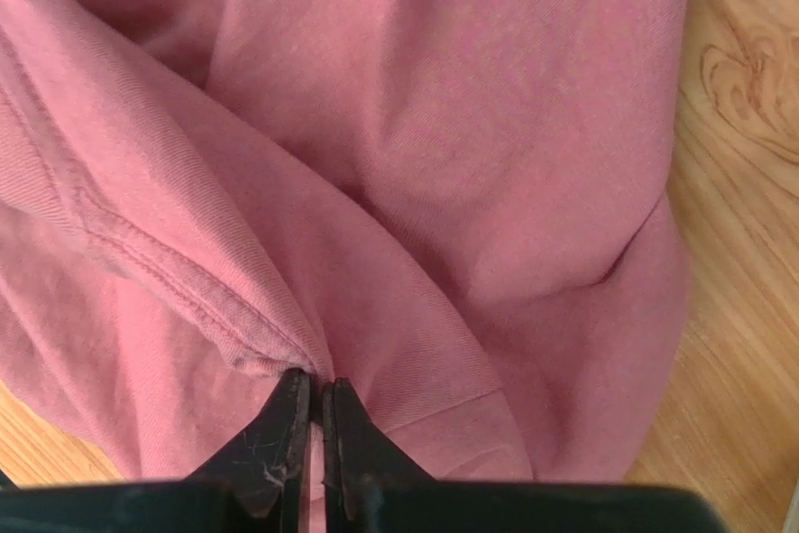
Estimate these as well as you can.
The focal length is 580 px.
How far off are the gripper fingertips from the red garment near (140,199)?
It's 66 mm.
